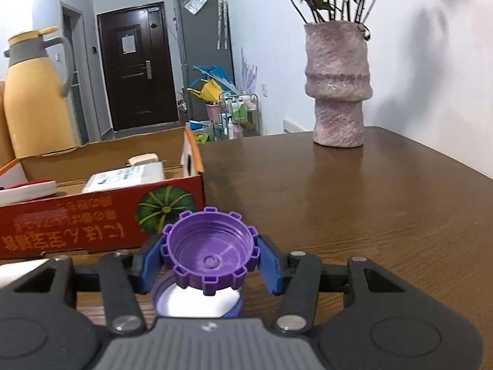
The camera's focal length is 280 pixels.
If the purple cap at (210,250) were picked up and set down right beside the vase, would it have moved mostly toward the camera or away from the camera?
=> away from the camera
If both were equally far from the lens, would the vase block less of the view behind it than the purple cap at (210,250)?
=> no
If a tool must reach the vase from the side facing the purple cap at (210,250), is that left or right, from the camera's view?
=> left
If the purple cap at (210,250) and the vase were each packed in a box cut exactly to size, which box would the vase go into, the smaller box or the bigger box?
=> the bigger box
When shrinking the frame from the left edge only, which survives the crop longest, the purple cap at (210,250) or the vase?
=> the vase
